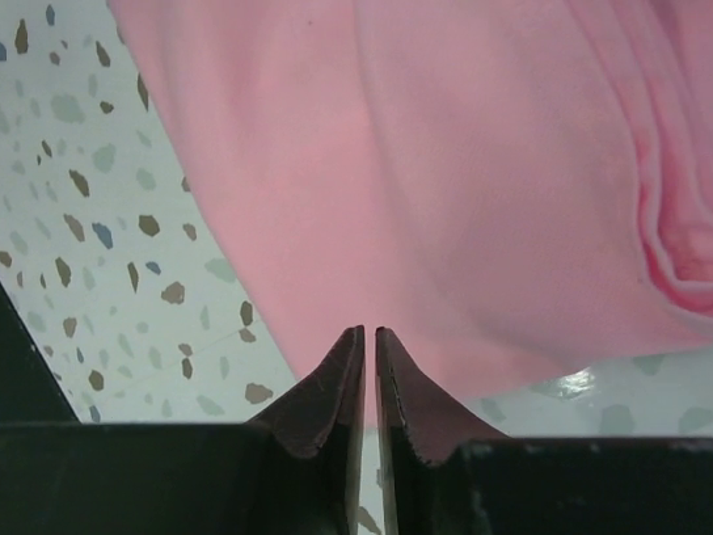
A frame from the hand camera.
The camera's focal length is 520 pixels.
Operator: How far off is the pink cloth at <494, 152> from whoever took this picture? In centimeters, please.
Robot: about 15.0 centimetres
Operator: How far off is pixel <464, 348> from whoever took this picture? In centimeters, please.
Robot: about 16.7 centimetres
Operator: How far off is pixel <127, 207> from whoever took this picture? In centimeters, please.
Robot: about 28.6 centimetres
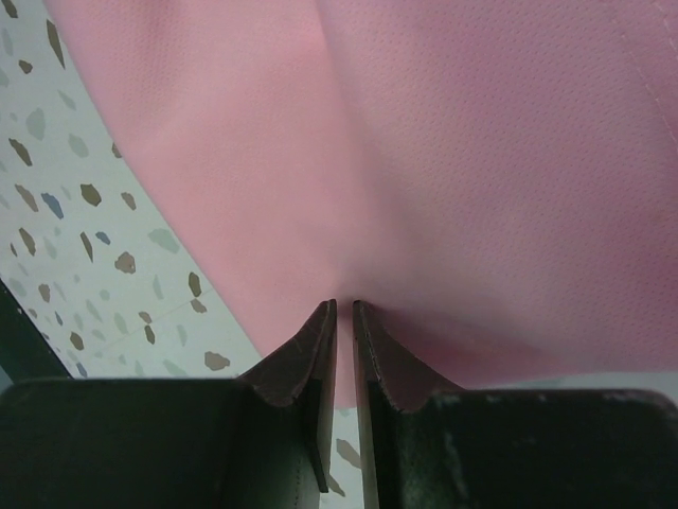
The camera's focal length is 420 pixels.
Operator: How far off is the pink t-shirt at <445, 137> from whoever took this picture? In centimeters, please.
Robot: about 10.7 centimetres
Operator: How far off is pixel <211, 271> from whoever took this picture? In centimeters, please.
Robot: about 17.7 centimetres
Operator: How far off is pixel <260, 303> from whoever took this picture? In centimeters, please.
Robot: about 17.1 centimetres
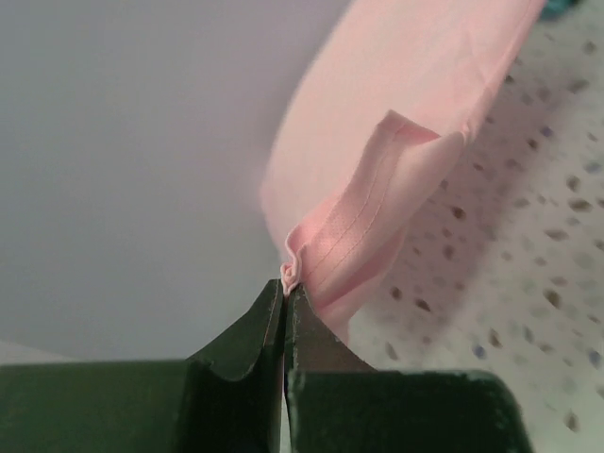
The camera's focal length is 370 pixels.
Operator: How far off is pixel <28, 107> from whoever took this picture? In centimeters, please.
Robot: about 44.4 centimetres
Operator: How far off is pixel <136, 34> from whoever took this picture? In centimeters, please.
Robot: about 47.9 centimetres
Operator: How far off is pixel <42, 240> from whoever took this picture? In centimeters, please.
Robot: about 50.0 centimetres
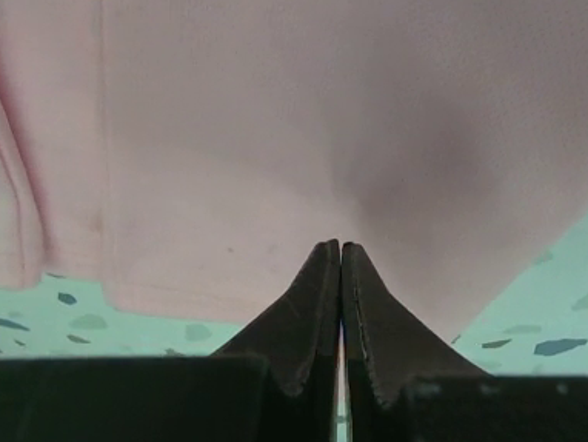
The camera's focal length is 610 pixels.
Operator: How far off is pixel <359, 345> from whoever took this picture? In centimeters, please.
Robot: about 8.3 centimetres
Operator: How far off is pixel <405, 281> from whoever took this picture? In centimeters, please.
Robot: about 18.2 centimetres
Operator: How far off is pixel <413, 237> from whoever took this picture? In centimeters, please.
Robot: about 16.7 centimetres
